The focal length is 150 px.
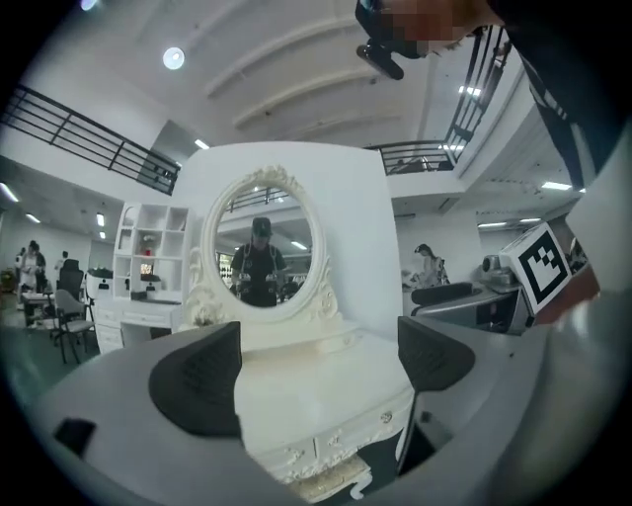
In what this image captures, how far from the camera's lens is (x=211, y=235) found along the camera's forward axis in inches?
19.68

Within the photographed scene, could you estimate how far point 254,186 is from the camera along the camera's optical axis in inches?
24.97

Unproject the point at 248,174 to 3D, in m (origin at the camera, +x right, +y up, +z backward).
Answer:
(-0.307, 0.345, -0.588)

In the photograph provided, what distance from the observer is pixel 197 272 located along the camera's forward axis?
455 millimetres

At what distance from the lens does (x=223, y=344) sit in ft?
0.201

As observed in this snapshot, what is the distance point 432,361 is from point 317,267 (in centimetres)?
65.4

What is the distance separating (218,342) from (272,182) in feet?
2.386

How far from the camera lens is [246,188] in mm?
609

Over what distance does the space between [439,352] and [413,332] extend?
22 millimetres

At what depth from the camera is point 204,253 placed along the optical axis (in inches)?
18.86

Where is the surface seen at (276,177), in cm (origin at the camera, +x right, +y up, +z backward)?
(-19.6, 35.4, -65.4)

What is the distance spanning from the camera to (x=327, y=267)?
0.717 meters

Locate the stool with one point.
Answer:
(326, 483)

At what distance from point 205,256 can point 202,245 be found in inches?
1.68

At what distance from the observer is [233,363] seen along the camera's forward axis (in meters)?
0.066
